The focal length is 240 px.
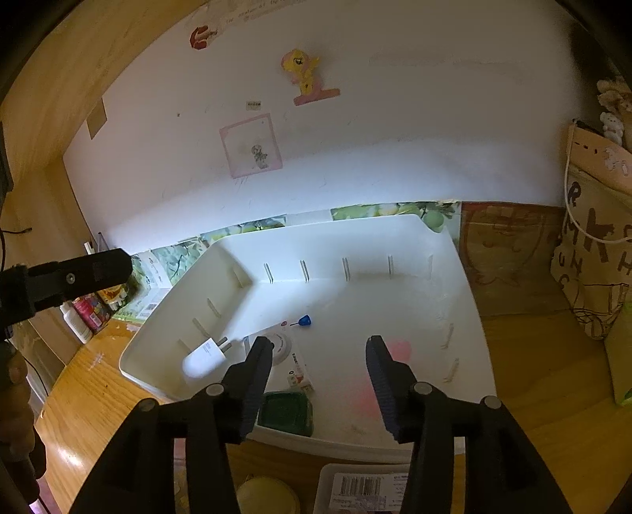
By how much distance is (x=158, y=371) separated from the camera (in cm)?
21.9

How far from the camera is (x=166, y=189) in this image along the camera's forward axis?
1.026 feet

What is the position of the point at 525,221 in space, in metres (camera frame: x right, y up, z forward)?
(0.263, 0.075, 0.224)

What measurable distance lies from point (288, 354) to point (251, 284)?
180mm

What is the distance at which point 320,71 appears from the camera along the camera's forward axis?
185mm

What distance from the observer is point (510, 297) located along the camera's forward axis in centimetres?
23.4

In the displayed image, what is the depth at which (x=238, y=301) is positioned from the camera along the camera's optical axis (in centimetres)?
35.6

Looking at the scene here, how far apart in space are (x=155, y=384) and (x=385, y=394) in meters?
0.26

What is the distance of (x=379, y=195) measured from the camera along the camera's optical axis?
0.26 m

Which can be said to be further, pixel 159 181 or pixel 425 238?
pixel 159 181

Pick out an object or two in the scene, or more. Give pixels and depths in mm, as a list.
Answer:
- white tray (356,447): 96 mm
- barcode label (360,486): 113 mm
- dark green square box (286,411): 160 mm
- white charger plug (204,356): 243 mm
- small blue pin (304,320): 284 mm

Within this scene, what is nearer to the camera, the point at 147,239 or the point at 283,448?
the point at 283,448

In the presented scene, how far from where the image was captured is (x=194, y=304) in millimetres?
292

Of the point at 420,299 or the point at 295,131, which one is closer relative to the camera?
the point at 295,131

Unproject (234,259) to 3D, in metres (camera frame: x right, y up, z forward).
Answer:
(-0.132, 0.030, 0.362)

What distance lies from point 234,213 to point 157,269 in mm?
265

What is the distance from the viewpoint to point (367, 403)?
0.19 meters

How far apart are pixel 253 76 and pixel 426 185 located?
233mm
